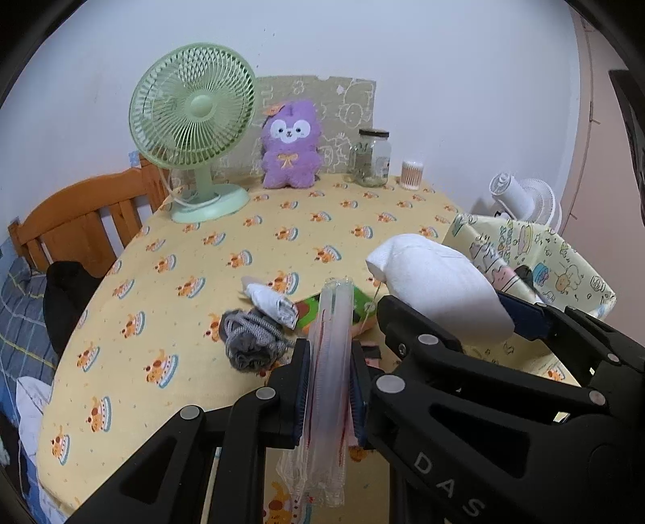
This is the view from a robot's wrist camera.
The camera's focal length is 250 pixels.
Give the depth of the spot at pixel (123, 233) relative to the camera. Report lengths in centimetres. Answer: 56.7
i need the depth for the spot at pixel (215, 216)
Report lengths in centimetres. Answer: 41.4
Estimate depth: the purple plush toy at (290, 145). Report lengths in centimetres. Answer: 47.7
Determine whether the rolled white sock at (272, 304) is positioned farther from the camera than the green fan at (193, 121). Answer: No.
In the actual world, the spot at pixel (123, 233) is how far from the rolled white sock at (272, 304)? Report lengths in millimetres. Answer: 714
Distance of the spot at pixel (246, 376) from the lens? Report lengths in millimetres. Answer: 190
